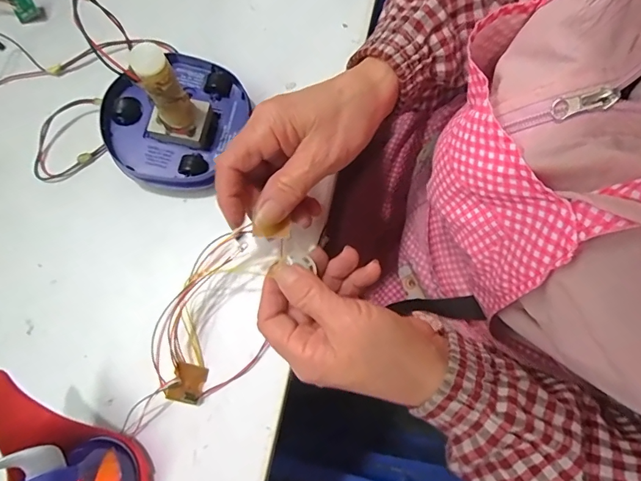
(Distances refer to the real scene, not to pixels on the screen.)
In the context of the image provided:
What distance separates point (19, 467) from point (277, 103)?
25.0 centimetres

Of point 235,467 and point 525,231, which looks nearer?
point 525,231

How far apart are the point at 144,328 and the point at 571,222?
0.293m

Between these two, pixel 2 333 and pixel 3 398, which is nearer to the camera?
pixel 3 398

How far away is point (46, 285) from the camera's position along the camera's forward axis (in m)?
0.324

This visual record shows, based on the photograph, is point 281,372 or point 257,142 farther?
point 281,372

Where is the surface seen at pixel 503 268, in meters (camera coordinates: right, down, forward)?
(0.107, 0.017, 0.251)

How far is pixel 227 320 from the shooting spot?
0.316m

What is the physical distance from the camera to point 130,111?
1.087ft

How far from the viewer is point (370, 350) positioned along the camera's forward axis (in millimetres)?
244

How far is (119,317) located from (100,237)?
0.217 ft

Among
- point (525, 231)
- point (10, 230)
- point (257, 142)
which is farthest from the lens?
point (10, 230)

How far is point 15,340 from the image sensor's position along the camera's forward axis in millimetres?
315

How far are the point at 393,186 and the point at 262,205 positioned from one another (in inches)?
11.06

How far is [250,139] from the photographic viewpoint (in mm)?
261

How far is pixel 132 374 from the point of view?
0.313 meters

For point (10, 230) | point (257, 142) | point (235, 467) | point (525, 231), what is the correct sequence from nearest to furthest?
point (525, 231) → point (257, 142) → point (235, 467) → point (10, 230)

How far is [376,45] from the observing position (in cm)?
28.3

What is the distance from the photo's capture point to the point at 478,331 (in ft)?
1.271

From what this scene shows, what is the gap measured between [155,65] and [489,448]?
0.289 meters

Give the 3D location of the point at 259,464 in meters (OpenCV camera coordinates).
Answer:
(-0.041, 0.151, 0.290)

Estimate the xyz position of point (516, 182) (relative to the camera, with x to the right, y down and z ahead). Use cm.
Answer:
(9.9, -2.9, 21.5)

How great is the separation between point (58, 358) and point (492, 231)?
1.019 ft
